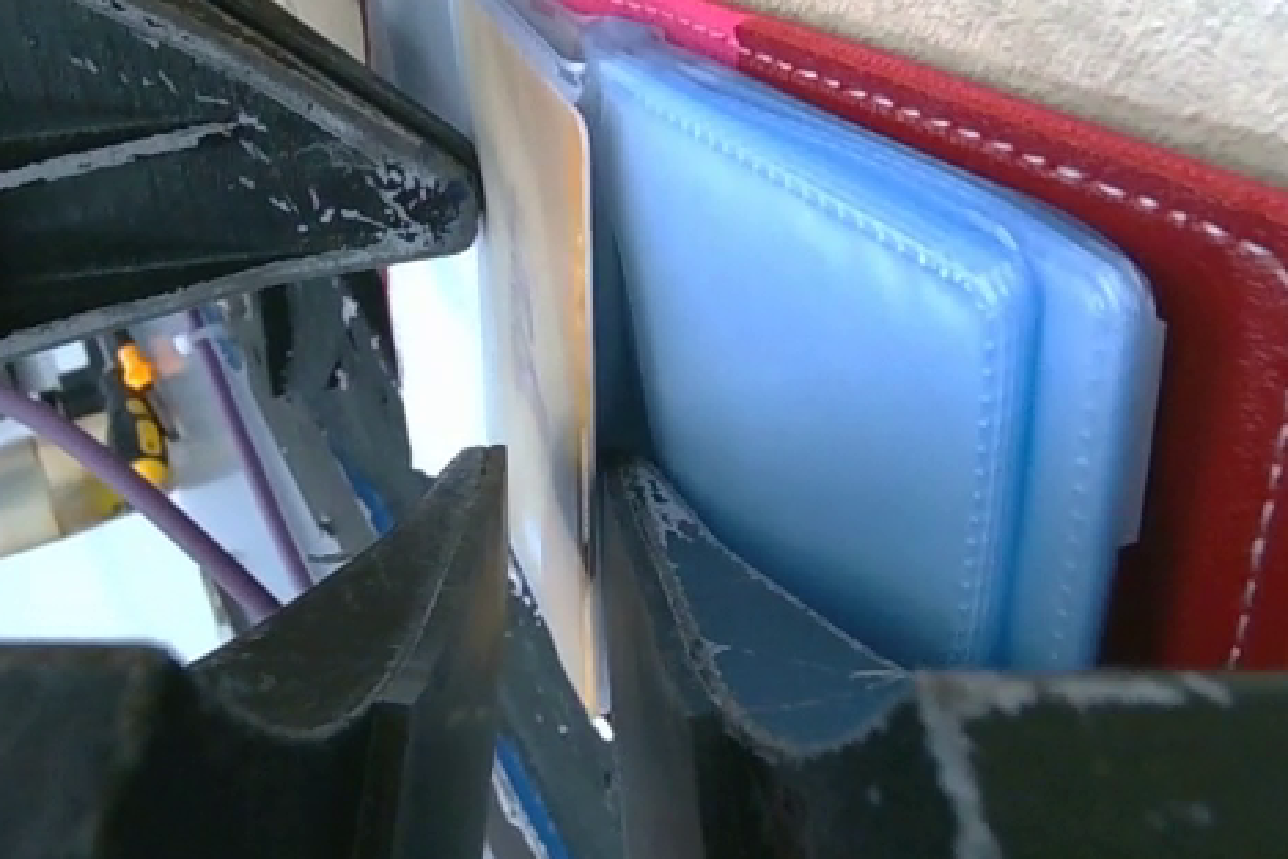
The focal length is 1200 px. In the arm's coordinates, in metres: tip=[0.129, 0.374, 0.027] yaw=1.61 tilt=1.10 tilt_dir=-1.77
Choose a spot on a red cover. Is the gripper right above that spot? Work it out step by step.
Red cover: at (1281, 292)
Going straight down, the gripper lands at: (560, 475)
Error right in the picture ~ 0.066 m
Error up in the picture ~ 0.066 m
Picture right, in the arm's axes = (cos(yaw), sin(yaw)) = (cos(1.61), sin(1.61)) = (-0.039, 0.999)
Picture up, in the arm's axes = (-sin(yaw), cos(yaw)) = (-0.999, -0.039)
Move = error right * picture right + error up * picture up = 0.066 * (-0.039, 0.999) + 0.066 * (-0.999, -0.039) = (-0.069, 0.063) m
Target = tip + move = (0.129, 0.374) + (-0.069, 0.063) = (0.060, 0.437) m
Length of the move = sqrt((-0.069)**2 + 0.063**2) = 0.093 m
Lined up (within 0.02 m)? 0.093 >= 0.02, so no
